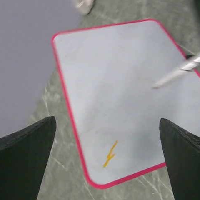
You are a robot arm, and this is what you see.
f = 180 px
<question>How much farther forward along the tool axis is the board located at column 126, row 92 than the fingertips? Use centimeters. No need to be exact. Return JSON.</question>
<answer>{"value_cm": 15}</answer>
<question>Give the horizontal offset in the image from the fingertips to the board located at column 126, row 92. Use centimeters. No need to be exact. Return JSON. Use signs: + is right.</question>
<answer>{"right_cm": 3}</answer>
